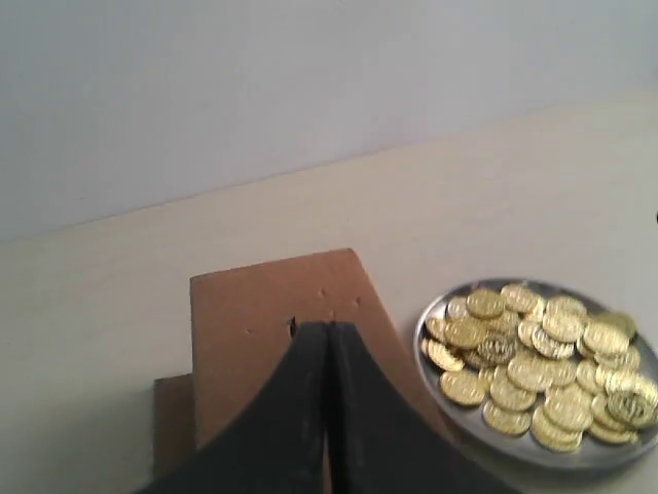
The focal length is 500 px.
### What distance separates point (317, 329) from the camera?
a: 0.110 m b: 0.052 m c: 0.235 m
a: 0.110 m

### Let me know the depth of point (466, 111).
a: 2.340 m b: 0.811 m c: 1.377 m
b: 0.811 m

### Is point (508, 415) less than 0.2 m from the camera?
a: No b: Yes
a: No

### For this image, determine the depth of point (326, 31).
a: 0.646 m b: 0.946 m
a: 0.646 m

### Guess how far point (472, 181) is from the lens.
a: 0.220 m b: 0.392 m c: 0.698 m
c: 0.698 m

### Can you estimate how far point (466, 111) is from point (588, 110)?
a: 0.161 m b: 0.230 m c: 0.330 m
b: 0.230 m

### What is the distance between point (326, 31) and point (472, 181), measured point to point?
a: 0.190 m b: 0.279 m c: 0.129 m
b: 0.279 m

### Which one is deeper in the image, point (447, 332) or point (588, 110)?
a: point (447, 332) b: point (588, 110)
b: point (588, 110)

